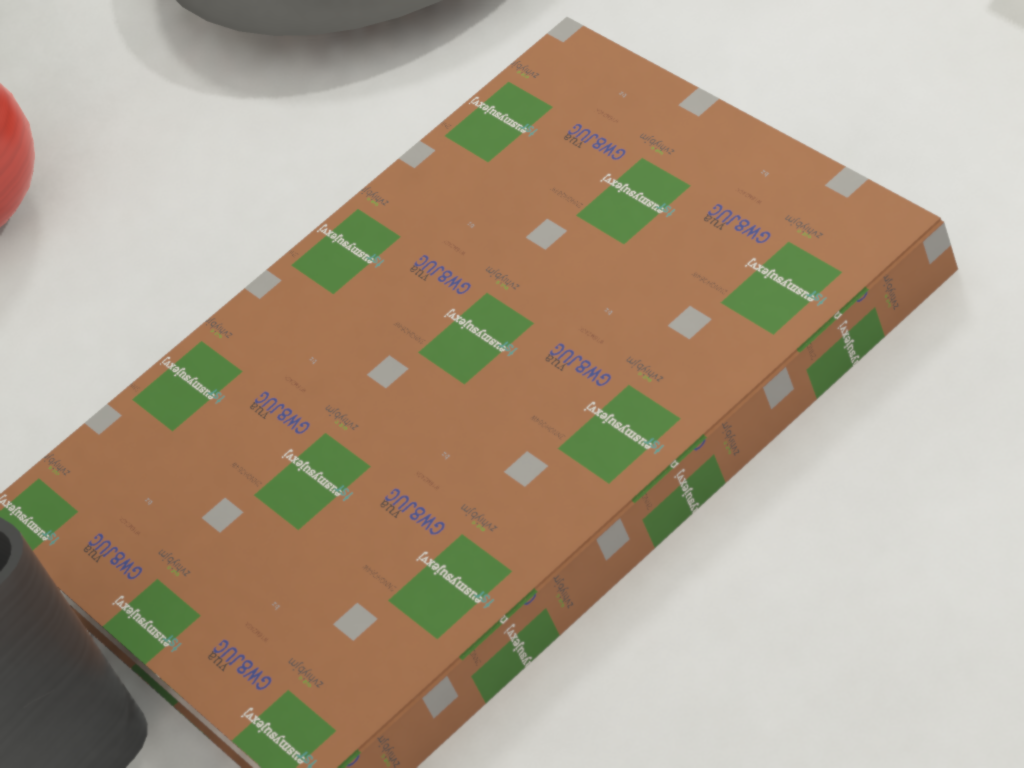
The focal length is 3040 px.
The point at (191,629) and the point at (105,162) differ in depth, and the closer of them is the point at (191,629).
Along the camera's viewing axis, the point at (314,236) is 901 mm out.
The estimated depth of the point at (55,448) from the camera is 875 mm.
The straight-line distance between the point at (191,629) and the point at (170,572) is 23 mm.
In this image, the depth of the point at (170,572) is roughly 828 mm.
